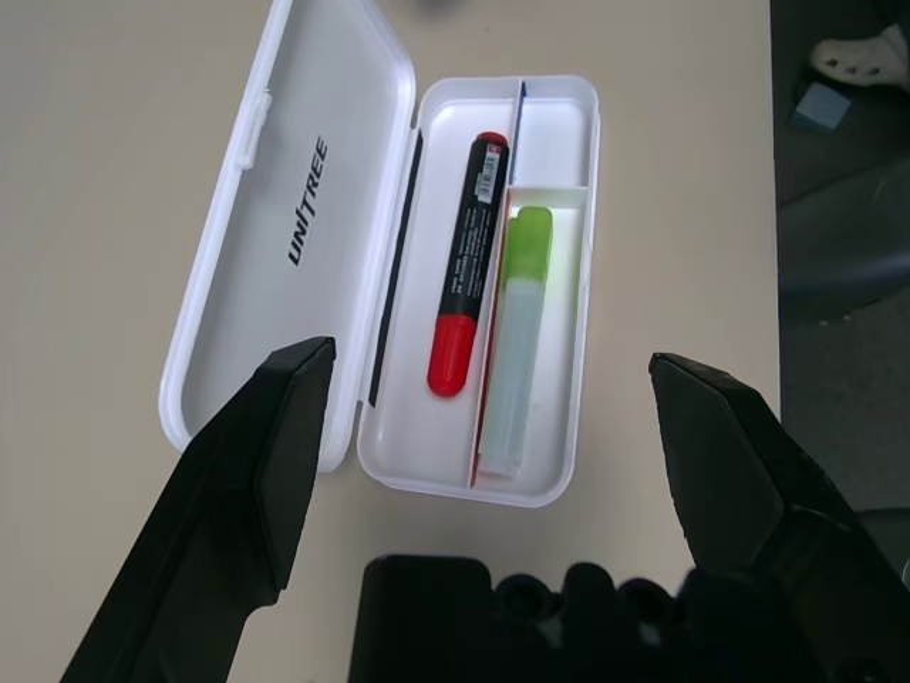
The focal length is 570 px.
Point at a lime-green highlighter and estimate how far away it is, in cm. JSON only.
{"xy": [526, 259], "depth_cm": 23.0}
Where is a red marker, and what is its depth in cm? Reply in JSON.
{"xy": [488, 162], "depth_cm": 25.6}
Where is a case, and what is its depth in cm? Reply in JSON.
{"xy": [327, 235], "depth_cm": 22.8}
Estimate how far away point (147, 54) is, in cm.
34.5
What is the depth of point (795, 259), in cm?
41.4
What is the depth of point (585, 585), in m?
0.063
